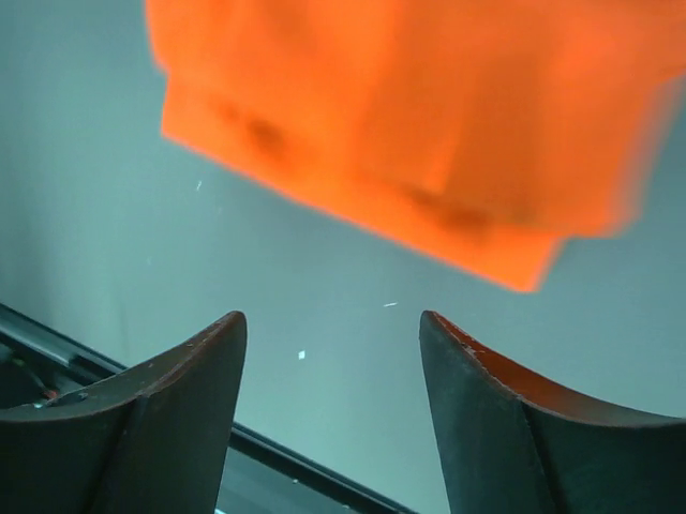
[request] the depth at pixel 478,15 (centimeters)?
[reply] 17.9 cm
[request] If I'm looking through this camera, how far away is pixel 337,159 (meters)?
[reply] 0.232 m
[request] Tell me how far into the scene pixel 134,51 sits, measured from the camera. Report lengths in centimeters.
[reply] 24.5 cm
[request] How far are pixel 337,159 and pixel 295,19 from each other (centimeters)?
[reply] 7.1 cm
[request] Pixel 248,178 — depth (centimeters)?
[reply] 25.8 cm
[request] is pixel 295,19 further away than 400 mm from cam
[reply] no
